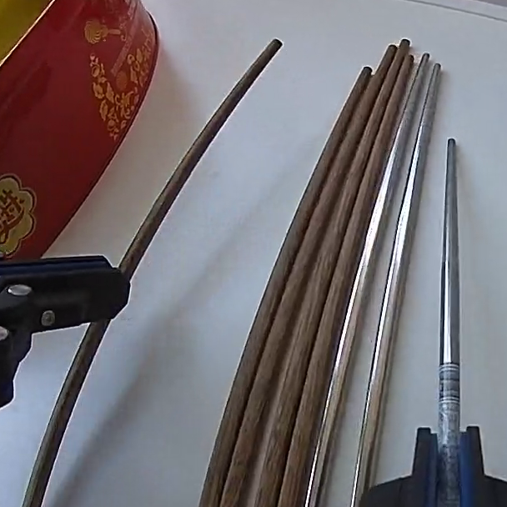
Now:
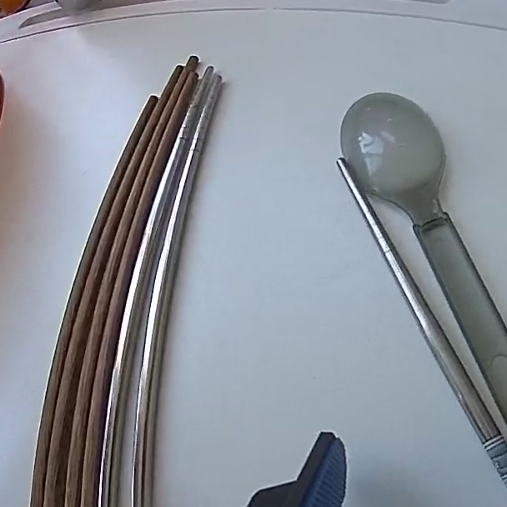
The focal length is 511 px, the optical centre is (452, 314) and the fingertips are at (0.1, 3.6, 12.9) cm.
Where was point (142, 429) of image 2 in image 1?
[377, 377]
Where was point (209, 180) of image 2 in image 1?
[436, 156]
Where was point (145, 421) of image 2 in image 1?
[382, 368]
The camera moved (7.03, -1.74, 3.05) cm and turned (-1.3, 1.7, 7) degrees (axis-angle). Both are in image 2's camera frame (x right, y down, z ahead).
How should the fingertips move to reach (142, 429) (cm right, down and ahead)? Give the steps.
Match in image 1: (377, 377)
Lens distortion: too large to triangulate
Depth: about 13.7 cm
Right of the camera: about -9.8 cm
Down from the camera: about 3.6 cm
Offset = (right, down, depth) - fingertips = (-9.8, 3.6, 13.7) - (0.1, 3.6, 12.9) = (-9.9, 0.0, 0.8) cm
Would the fingertips close on that exact spot? no
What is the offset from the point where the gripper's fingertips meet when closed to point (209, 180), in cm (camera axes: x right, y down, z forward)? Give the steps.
Match in image 1: (436, 156)
Lens distortion: too large to triangulate
Depth: about 16.6 cm
Right of the camera: about -8.8 cm
Down from the camera: about -4.9 cm
Offset = (right, down, depth) - fingertips = (-8.8, -4.9, 16.6) - (0.1, 3.6, 12.9) = (-8.9, -8.5, 3.7) cm
Would the fingertips close on that exact spot? no
